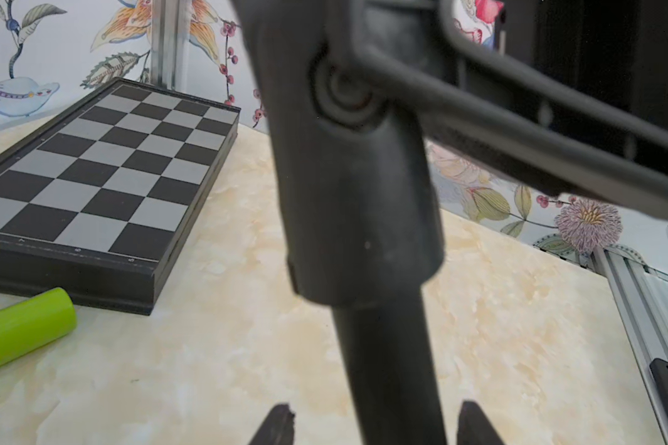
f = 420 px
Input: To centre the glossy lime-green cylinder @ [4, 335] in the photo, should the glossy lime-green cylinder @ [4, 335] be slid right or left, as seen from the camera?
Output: right
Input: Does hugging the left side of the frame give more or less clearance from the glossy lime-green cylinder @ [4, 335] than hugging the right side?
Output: less
